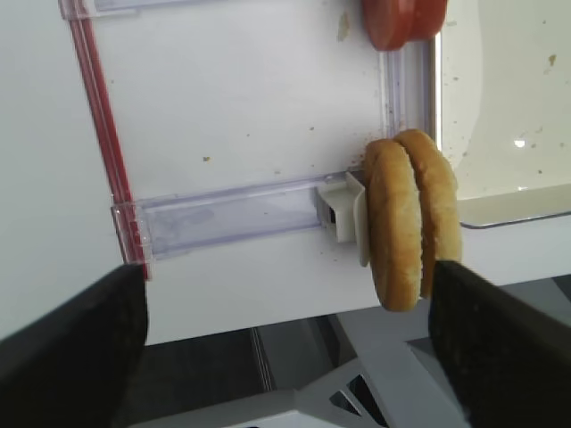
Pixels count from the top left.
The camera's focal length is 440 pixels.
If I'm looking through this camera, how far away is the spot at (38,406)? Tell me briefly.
Around 7.1 centimetres.
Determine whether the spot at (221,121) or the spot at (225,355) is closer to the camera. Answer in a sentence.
The spot at (221,121) sits closer.
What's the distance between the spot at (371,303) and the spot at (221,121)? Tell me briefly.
Close to 16.0 centimetres.
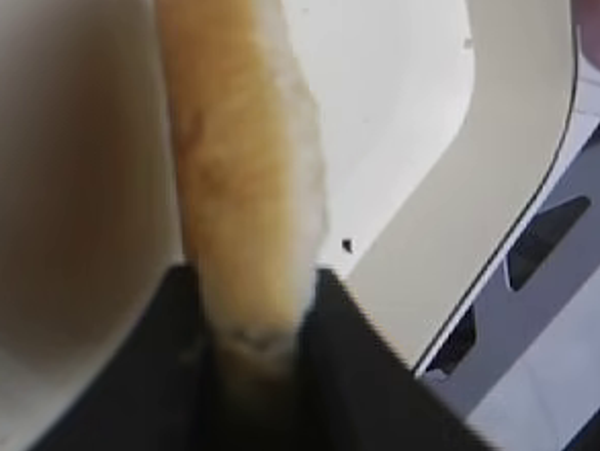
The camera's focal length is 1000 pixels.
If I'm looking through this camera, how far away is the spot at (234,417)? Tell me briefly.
Around 10.4 centimetres.
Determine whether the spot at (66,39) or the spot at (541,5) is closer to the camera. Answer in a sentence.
The spot at (66,39) sits closer.
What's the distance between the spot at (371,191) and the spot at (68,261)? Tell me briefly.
Close to 9.6 centimetres.
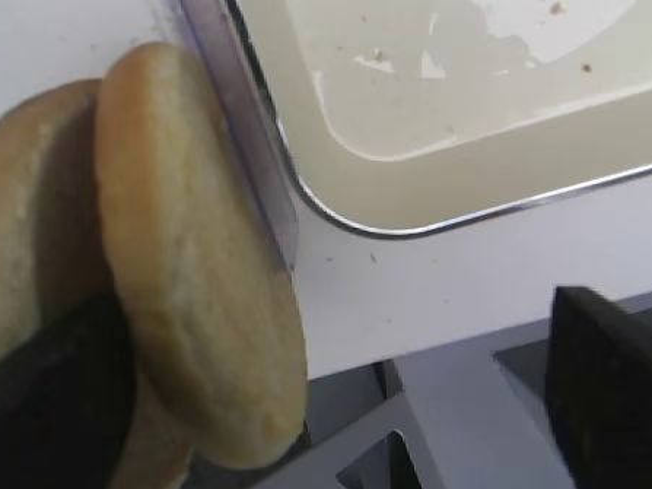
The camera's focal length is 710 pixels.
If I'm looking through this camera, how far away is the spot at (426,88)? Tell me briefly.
Around 18.5 centimetres.
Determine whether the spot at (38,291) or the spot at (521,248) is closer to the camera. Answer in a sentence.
The spot at (38,291) sits closer.
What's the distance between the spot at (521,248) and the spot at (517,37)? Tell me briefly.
Close to 6.7 centimetres.
